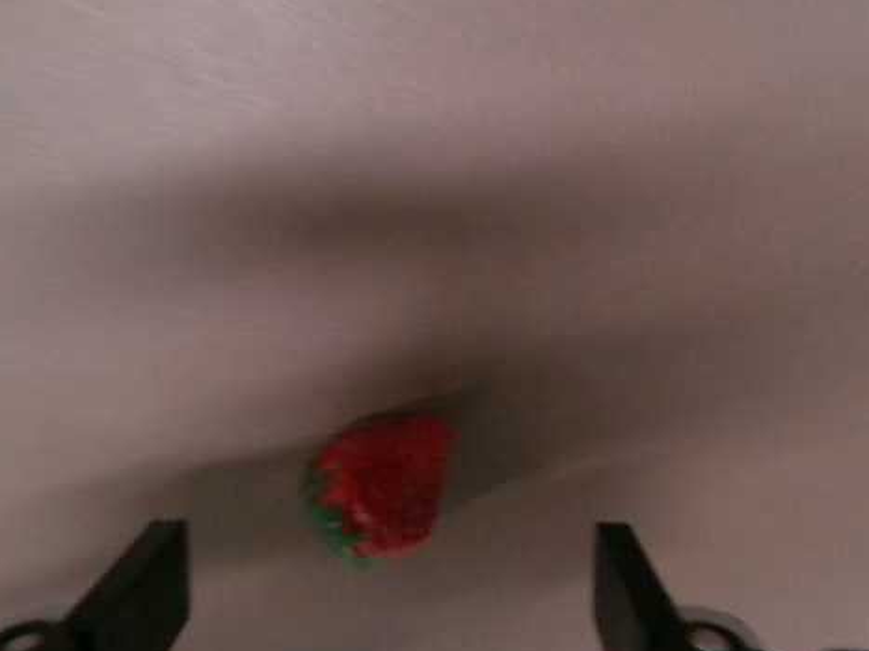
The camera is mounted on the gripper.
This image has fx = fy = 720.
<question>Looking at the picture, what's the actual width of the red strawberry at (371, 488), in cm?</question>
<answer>3.1 cm</answer>
